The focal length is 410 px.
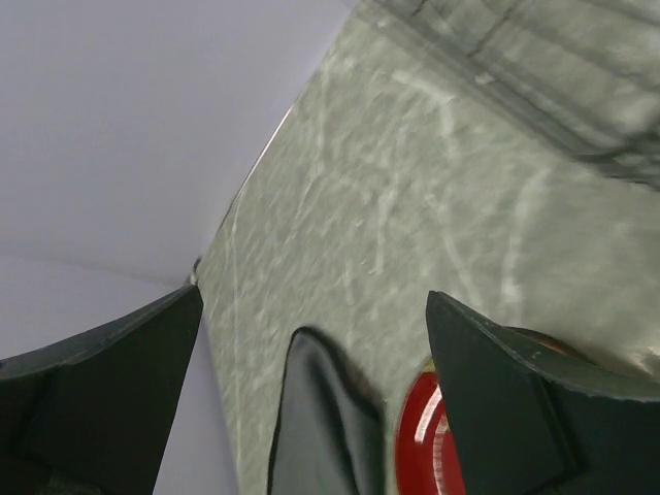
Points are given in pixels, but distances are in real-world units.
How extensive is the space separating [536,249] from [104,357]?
0.914ft

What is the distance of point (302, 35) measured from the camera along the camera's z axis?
0.57 meters

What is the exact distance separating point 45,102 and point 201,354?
16.62 inches

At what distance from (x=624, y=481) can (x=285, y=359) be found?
1.447ft

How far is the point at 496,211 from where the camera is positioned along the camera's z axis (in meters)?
0.32

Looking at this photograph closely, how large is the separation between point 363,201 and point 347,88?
0.17 meters

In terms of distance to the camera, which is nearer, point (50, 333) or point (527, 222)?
point (527, 222)

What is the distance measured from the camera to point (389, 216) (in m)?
0.40

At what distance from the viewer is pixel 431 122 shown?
0.39m

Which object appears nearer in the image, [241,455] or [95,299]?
[241,455]

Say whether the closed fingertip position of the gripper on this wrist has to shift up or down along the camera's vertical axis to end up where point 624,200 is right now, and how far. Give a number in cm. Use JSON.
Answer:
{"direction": "up", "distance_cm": 4.9}

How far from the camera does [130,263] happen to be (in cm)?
71.4

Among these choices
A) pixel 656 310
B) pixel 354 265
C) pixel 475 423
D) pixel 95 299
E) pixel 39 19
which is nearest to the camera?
pixel 475 423

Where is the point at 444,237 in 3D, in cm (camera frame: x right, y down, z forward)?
(10.0, -1.1, 34.5)

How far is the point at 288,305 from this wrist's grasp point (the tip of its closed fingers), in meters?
0.35

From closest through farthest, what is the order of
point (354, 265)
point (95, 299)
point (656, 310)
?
point (656, 310) → point (354, 265) → point (95, 299)

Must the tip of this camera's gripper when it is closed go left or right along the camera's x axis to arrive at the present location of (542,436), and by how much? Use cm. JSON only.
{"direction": "right", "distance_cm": 4.3}

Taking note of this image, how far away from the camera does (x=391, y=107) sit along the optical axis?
17.29 inches

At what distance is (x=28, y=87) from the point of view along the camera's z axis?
0.49 m

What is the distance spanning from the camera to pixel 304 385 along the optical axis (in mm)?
409

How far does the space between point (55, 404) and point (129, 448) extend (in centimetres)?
3.4

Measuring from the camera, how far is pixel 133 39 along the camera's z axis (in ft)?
1.64

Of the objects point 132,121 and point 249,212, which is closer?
point 132,121

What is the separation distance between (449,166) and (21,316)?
1.908 ft

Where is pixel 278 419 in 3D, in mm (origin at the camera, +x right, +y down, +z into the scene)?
(-55, 189, 449)

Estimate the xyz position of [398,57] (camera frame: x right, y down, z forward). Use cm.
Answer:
(7.9, -21.7, 45.1)

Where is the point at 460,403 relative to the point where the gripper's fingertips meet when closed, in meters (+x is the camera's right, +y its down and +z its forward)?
(0.043, 0.025, -0.038)
